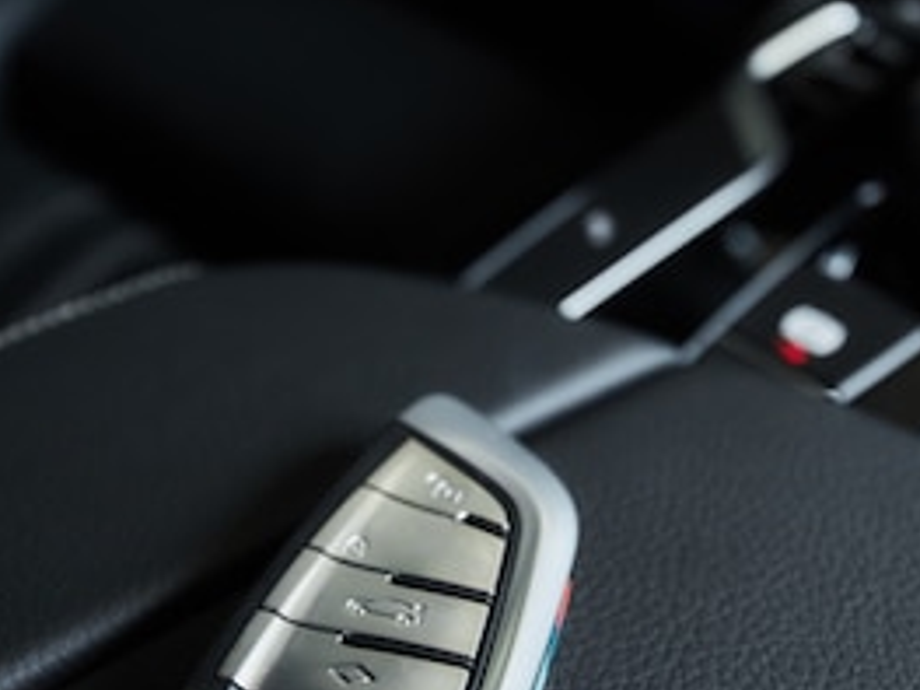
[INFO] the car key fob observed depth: 0.434 meters
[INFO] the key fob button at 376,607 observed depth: 0.442 meters
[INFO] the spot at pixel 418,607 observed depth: 0.441 meters
